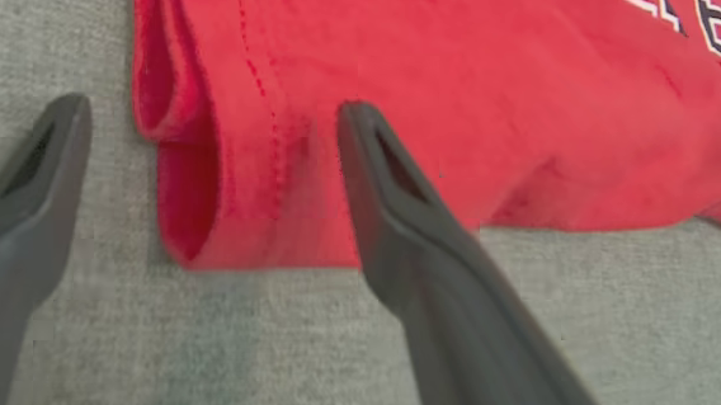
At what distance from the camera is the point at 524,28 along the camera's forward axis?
0.540 ft

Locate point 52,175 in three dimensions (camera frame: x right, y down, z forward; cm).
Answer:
(-3.9, -0.3, 7.5)

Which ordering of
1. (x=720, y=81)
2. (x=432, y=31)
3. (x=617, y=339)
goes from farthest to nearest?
(x=720, y=81) > (x=617, y=339) > (x=432, y=31)

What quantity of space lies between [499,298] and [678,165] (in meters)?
0.147

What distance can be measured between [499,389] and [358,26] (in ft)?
0.270

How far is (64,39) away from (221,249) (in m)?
0.044

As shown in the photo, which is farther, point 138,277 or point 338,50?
point 338,50

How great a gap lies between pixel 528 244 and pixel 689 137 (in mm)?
71

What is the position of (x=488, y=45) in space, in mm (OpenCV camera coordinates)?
(30, -37, 154)

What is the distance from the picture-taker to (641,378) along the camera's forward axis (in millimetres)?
197

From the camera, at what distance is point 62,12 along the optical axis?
3.66 inches

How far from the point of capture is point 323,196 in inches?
4.75

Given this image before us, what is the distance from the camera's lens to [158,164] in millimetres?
104

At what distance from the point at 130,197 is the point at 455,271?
0.053 m

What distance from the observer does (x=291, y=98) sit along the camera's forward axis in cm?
11.5

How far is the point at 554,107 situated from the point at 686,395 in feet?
0.333

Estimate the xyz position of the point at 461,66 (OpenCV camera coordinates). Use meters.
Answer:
(0.022, -0.031, 0.146)

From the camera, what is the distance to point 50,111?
0.275ft

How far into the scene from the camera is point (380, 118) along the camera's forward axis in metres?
0.100

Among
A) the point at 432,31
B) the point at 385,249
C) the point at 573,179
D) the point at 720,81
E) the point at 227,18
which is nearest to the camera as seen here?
the point at 385,249

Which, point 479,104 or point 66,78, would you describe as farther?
point 479,104

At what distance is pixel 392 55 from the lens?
13.5 cm

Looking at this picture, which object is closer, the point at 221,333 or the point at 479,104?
the point at 221,333
